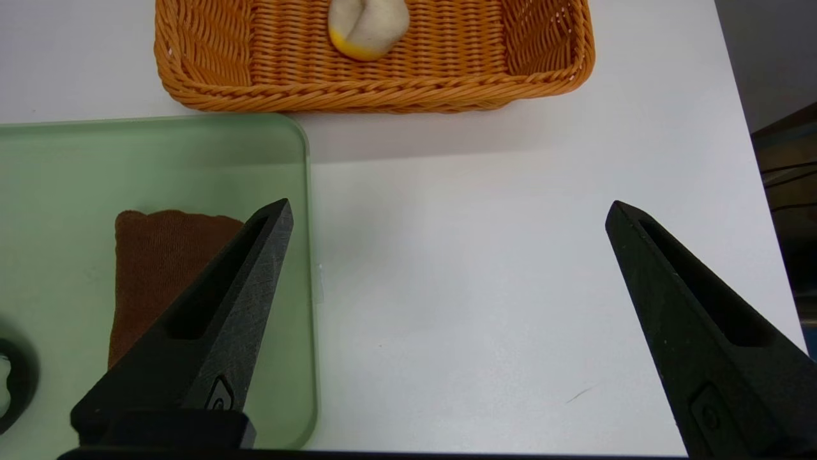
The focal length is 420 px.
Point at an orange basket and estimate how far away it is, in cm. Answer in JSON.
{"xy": [486, 53], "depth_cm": 36.5}
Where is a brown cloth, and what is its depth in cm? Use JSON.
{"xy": [168, 240], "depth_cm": 26.6}
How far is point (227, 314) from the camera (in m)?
0.077
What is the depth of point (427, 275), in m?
0.337
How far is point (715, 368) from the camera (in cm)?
7.2
